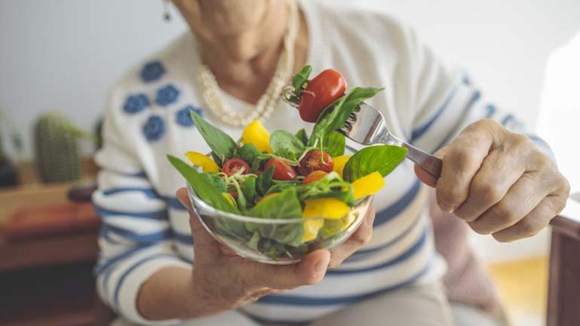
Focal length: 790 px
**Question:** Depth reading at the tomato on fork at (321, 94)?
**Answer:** 56.5 centimeters.

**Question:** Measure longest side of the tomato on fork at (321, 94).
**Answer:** 4.3 centimeters.

